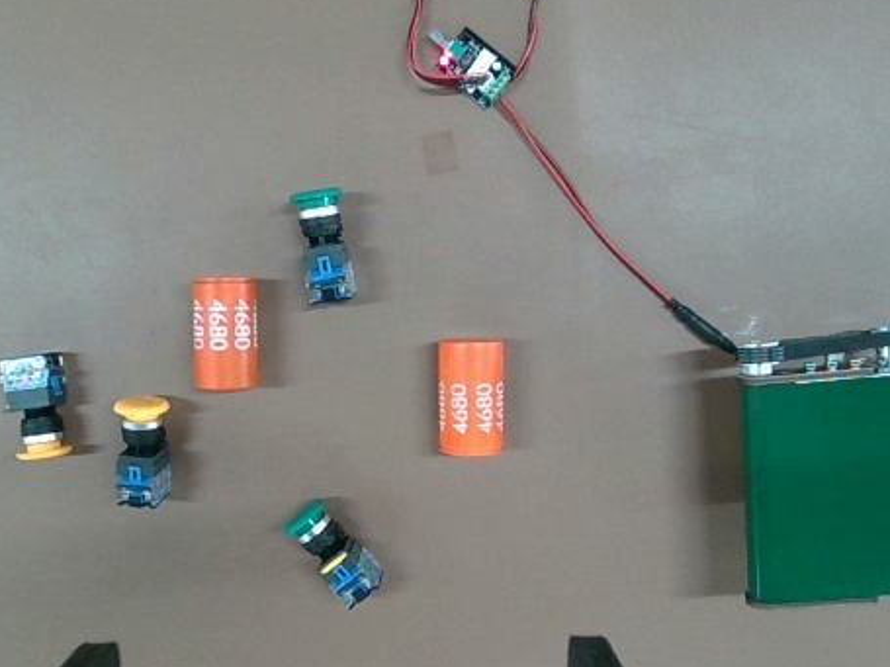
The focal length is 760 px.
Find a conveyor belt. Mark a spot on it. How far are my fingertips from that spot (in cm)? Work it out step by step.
Where the fingertips would meet: at (349, 657), depth: about 16.4 cm
Conveyor belt: at (881, 486), depth: about 49.0 cm
Forward = object depth - fingertip depth = 49.0 - 16.4 = 32.6 cm
Right of the fingertips: about 32.6 cm
Down from the fingertips: about 1.3 cm
Total distance = sqrt(forward^2 + right^2 + down^2) = sqrt(32.6^2 + 32.6^2 + 1.3^2) = 46.1 cm
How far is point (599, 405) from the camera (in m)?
0.564
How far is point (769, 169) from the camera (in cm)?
53.8
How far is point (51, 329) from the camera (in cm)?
57.8
